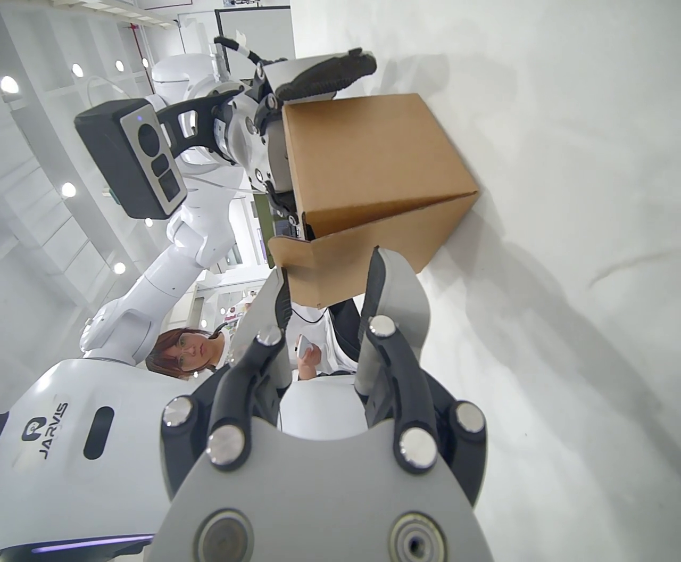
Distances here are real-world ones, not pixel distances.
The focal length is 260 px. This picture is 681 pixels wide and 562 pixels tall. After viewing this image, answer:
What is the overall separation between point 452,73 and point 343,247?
0.100 meters

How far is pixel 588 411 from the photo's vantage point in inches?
3.17

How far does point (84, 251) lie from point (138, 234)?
126.0 cm

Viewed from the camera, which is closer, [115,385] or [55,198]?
[115,385]

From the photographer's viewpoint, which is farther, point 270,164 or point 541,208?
point 270,164

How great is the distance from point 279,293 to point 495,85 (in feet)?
0.400

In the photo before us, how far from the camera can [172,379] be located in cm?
44.1

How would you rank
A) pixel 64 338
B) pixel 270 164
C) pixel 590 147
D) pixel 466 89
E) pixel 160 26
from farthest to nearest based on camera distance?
pixel 160 26 → pixel 64 338 → pixel 270 164 → pixel 466 89 → pixel 590 147

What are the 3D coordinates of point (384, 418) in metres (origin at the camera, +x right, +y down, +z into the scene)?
(0.015, 0.042, 0.069)

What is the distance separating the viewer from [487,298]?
12.6cm

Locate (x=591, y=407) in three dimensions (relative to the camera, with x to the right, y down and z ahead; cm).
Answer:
(9.2, 4.9, 7.9)

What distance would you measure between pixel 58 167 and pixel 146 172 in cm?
594.7

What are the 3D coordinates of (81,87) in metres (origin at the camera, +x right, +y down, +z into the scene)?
(-4.489, -3.257, 4.061)

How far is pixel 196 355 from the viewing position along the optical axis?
0.901 m

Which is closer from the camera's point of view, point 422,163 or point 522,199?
point 522,199

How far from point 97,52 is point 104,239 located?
3.573 m

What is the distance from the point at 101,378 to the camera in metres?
0.366

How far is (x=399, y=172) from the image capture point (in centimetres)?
11.5

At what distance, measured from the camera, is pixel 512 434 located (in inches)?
4.86

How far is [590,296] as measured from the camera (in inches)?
2.98

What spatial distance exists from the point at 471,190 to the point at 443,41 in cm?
7.6

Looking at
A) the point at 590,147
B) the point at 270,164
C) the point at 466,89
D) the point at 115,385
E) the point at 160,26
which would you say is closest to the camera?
the point at 590,147

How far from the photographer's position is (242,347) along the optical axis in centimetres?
8.6
